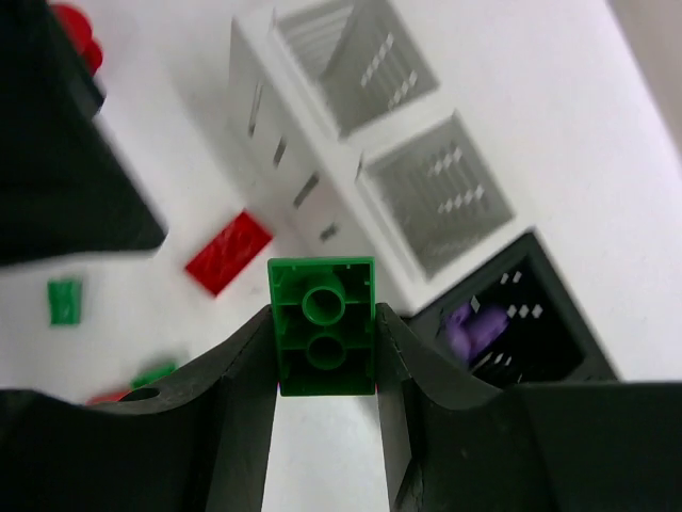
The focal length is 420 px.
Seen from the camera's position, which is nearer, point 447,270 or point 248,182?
point 447,270

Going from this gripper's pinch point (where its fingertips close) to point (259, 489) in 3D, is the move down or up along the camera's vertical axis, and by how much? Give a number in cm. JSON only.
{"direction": "down", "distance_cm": 3.9}

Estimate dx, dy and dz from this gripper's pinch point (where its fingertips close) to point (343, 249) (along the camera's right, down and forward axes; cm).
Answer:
(0.6, -2.6, 12.1)

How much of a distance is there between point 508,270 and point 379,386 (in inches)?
6.40

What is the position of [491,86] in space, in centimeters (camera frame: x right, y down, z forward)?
(15.2, -17.6, 42.8)

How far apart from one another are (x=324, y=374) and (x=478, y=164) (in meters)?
0.18

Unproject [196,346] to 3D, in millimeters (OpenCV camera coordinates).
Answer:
(-110, 66, 316)

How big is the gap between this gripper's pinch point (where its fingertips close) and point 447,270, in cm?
11.1

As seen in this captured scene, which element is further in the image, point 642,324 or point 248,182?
point 642,324

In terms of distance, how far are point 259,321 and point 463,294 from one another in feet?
0.49

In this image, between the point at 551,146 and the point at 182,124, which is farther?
the point at 551,146

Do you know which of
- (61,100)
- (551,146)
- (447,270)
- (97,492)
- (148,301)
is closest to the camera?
(97,492)

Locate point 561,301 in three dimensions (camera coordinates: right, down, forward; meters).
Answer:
(0.136, 0.026, 0.260)

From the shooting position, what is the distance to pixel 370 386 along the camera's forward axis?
0.13 m

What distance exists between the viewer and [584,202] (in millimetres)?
446

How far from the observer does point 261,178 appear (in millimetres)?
346

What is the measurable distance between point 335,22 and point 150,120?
0.16 meters

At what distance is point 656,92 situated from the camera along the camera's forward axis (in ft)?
1.66

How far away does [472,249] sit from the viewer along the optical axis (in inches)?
9.70

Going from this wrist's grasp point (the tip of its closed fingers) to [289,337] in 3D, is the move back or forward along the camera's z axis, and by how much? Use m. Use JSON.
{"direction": "back", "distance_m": 0.019}

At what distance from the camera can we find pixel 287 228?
0.35m

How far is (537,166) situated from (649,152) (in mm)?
168

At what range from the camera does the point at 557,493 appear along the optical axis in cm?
2.9

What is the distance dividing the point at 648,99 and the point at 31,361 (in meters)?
0.67

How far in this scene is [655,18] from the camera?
493 millimetres

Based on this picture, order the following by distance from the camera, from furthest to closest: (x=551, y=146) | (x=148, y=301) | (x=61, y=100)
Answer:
(x=551, y=146), (x=148, y=301), (x=61, y=100)

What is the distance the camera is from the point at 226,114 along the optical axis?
13.55 inches
